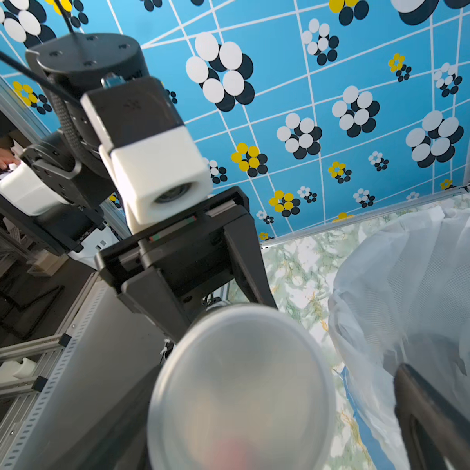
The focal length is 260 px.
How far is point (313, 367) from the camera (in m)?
0.080
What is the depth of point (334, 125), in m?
0.622
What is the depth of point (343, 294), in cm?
28.7
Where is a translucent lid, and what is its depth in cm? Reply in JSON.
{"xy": [242, 404], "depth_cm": 7.6}
